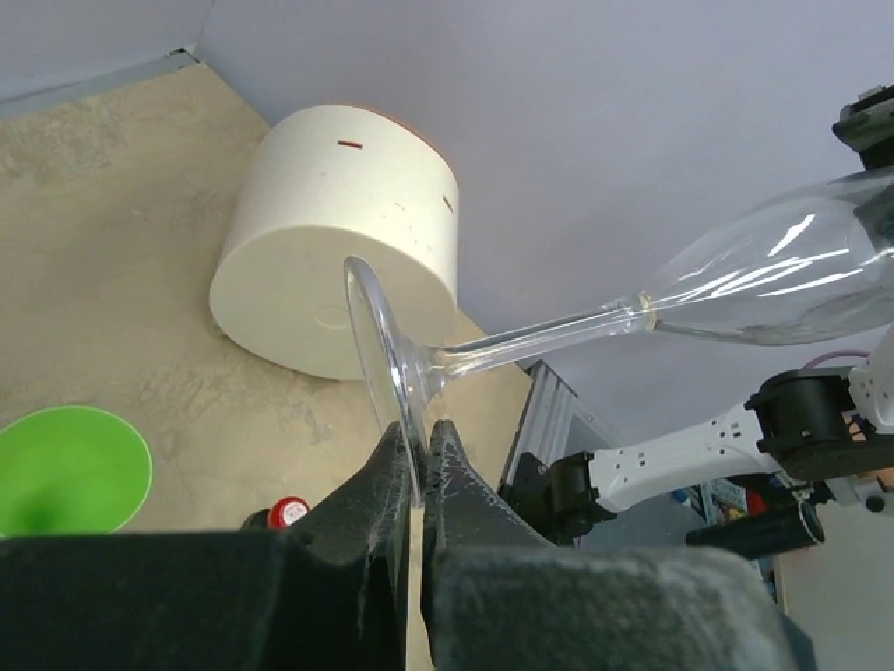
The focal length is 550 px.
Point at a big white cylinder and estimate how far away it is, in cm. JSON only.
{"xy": [342, 182], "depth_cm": 46.8}
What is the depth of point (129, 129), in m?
0.641
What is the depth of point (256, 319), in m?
0.536
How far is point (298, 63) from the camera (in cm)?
77.5
